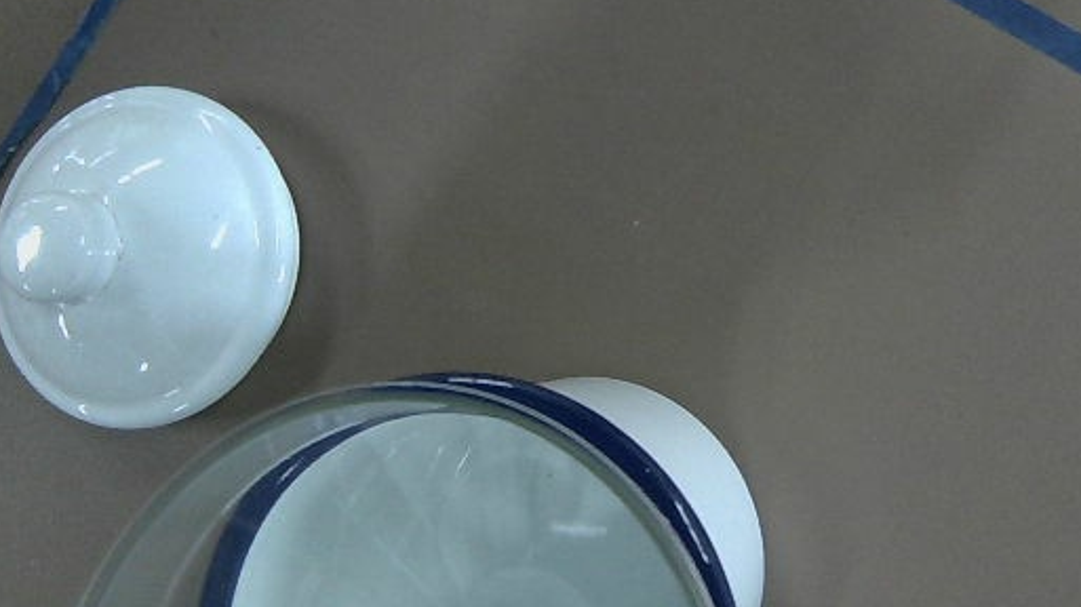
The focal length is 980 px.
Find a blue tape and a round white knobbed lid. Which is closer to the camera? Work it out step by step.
Blue tape: at (60, 76), depth ≈ 33.5 cm
Round white knobbed lid: at (144, 237), depth ≈ 29.0 cm
Compare the depths: 29.0 < 33.5
Closer: round white knobbed lid
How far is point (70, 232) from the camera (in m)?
0.28
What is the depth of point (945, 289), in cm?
26.7
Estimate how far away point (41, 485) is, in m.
0.32
